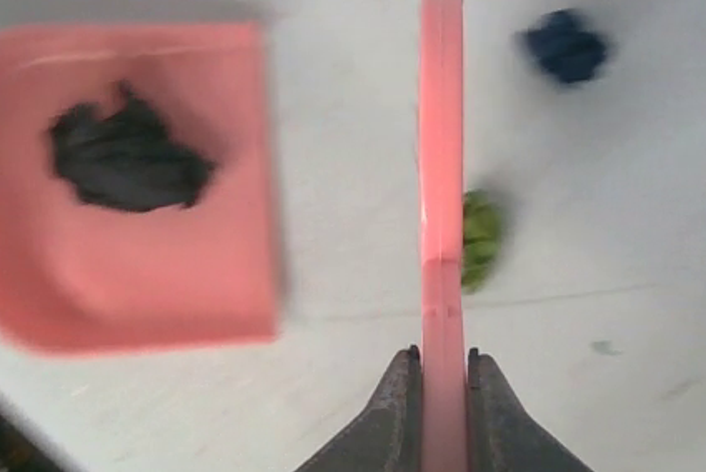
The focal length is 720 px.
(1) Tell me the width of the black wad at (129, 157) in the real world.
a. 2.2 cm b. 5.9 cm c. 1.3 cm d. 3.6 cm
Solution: b.
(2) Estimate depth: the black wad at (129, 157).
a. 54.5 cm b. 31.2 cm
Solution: b.
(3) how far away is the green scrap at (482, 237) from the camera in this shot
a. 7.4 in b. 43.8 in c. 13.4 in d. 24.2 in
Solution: c.
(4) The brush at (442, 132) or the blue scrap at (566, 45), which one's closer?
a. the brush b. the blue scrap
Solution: a.
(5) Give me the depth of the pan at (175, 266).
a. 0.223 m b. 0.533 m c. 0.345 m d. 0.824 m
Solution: c.
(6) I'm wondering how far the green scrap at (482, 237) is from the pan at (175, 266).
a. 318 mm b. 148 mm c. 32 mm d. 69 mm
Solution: b.
